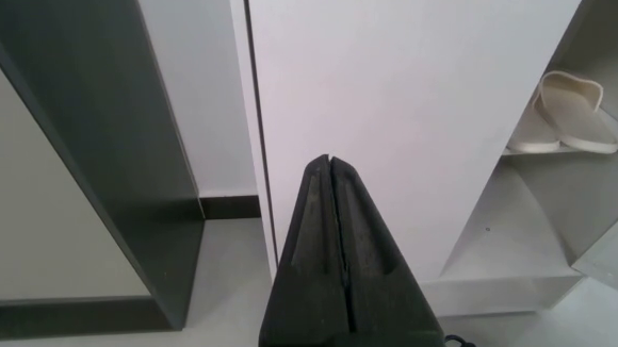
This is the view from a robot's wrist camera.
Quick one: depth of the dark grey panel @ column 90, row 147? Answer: 37.4 cm
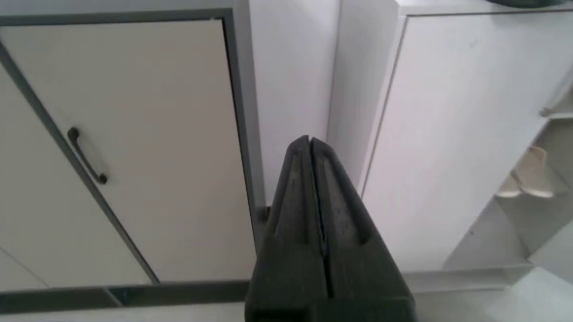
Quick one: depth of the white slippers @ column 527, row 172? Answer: 70.8 cm
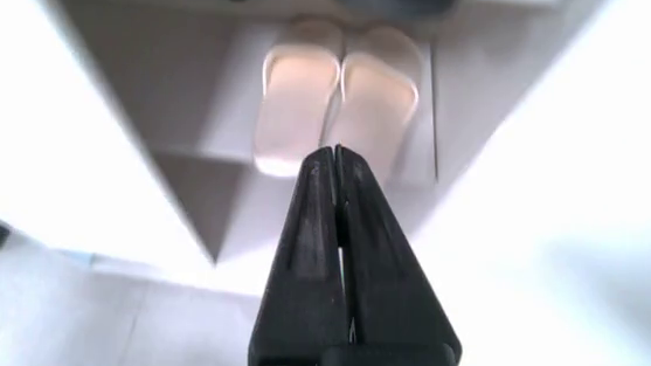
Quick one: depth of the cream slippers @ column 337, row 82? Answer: 41.2 cm
